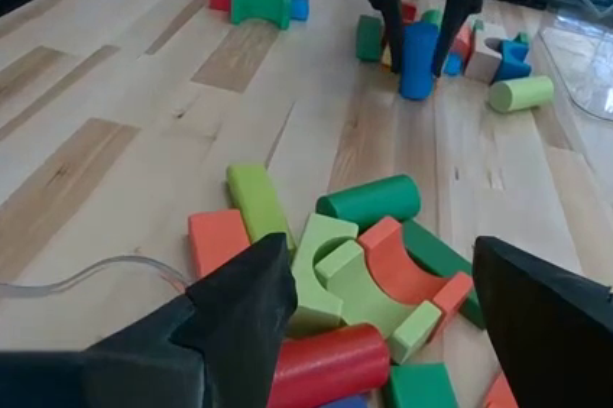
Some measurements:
[request] How much reach is still needed along the approach axis to get level with the red cylinder at (334, 365)?
[reply] 6.2 centimeters along the approach axis.
[request] How far do I need to slide sideways to line up with the red cylinder at (334, 365)?
[reply] Best guess: 1.4 centimeters left.
[request] The red cylinder at (334, 365): how far above or below the gripper axis, as the wrist camera sees it?
[reply] I'd say 9.3 centimeters down.
